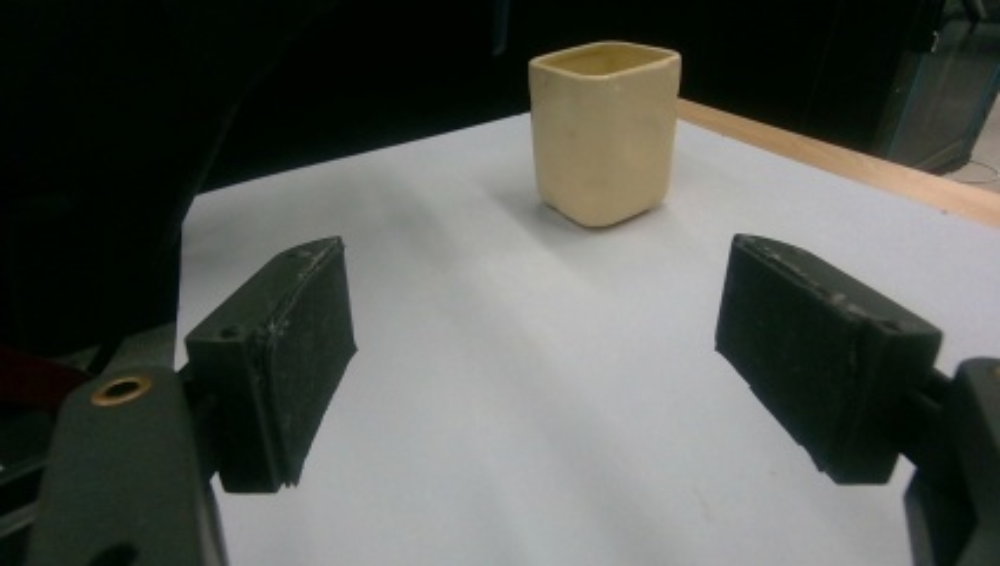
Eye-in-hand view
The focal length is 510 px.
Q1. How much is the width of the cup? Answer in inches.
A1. I'd say 3.9in.

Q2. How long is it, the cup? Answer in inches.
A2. Maybe 5.5in.

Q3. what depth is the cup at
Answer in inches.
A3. The depth is 12.9in.

